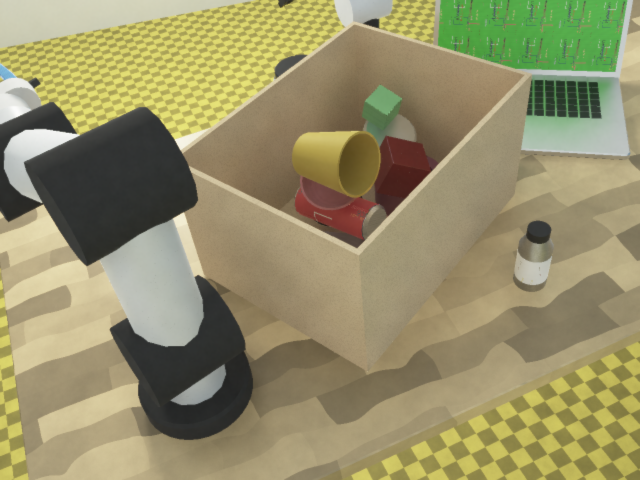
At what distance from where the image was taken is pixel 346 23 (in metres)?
1.165

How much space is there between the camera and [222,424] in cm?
83.2

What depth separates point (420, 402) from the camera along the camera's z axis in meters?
0.846

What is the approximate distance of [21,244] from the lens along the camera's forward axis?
1113 millimetres

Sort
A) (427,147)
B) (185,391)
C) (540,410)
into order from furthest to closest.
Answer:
(540,410) > (427,147) > (185,391)

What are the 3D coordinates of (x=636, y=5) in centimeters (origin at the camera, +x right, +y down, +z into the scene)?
(66.9, -49.6, 145.4)

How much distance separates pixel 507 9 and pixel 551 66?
134 millimetres

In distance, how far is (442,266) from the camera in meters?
0.951

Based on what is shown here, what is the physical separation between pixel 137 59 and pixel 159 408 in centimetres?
259.1

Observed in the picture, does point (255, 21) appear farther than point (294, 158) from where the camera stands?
Yes

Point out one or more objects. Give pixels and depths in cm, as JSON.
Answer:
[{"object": "bottle", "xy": [533, 257], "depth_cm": 90.1}, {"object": "cube", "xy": [401, 167], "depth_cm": 97.3}]

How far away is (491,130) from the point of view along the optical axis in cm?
89.3

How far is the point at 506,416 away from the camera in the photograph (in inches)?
67.89

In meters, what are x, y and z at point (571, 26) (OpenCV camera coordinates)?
(0.454, -0.386, 1.242)

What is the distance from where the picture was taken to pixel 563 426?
1691mm

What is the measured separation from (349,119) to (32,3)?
263.0 centimetres

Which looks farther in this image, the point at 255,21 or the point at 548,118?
the point at 255,21

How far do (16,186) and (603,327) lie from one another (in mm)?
744
